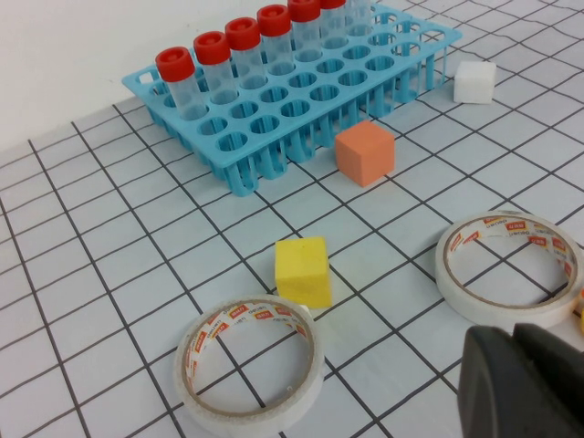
- the yellow cube located at (303, 280) width (real) (centimetres): 3.4
- depth to the tape roll located at (260, 423) (centimetres): 30.6
- more remote of the orange cube located at (366, 146) and the yellow cube located at (303, 280): orange cube
- the red cap located at (212, 47) camera depth (centimetres): 45.9
- required jaw opening for the red cap located at (212, 47) (centimetres): 2.8
- width (the orange cube located at (366, 146)) (centimetres): 5.4
- the white cube located at (475, 77) depth from viewpoint (centimetres): 51.6
